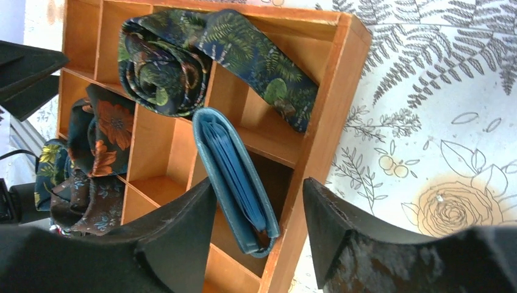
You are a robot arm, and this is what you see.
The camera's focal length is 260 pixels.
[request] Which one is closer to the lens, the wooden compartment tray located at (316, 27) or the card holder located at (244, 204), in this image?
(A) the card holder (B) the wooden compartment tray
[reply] (A)
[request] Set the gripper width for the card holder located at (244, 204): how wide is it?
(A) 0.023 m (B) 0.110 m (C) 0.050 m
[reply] (A)
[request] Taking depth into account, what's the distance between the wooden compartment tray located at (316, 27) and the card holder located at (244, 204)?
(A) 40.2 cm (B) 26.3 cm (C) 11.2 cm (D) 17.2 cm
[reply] (C)
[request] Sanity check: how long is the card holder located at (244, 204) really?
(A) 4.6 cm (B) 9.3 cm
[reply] (B)
